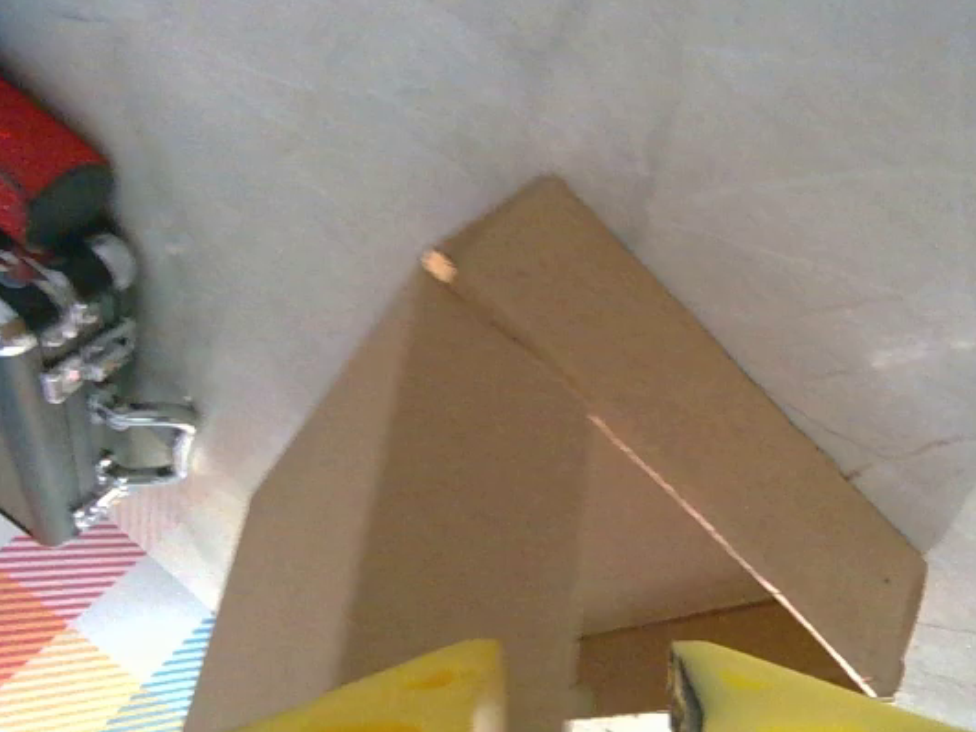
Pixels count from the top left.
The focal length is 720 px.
The box seen at (540,466) — how much sideways and how much up or down to line up?
=> Aligning the claw with the box seen at (540,466) in the gripper's frame takes 0.8 centimetres left and 0.0 centimetres up.
Give the depth of the box seen at (540,466) relative to the camera.
=> The camera sees the box seen at (540,466) at a depth of 14.0 centimetres.
